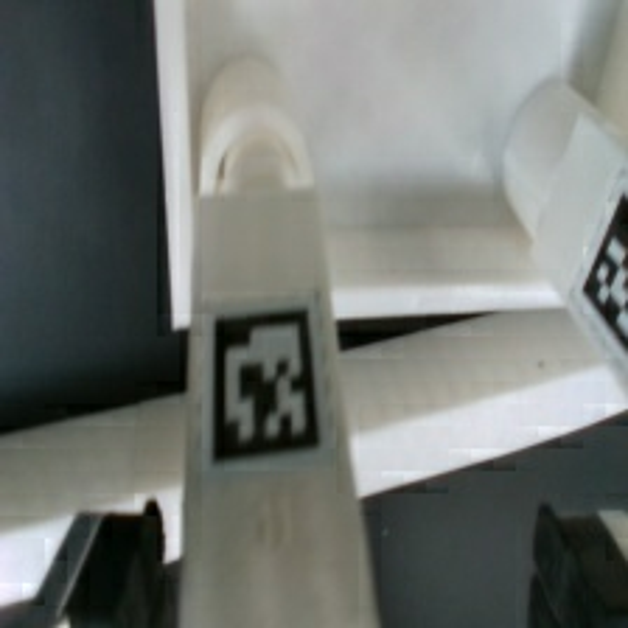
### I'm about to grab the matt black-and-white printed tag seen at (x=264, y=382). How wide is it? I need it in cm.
about 1.9 cm

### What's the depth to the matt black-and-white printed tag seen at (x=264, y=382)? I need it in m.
about 0.088 m

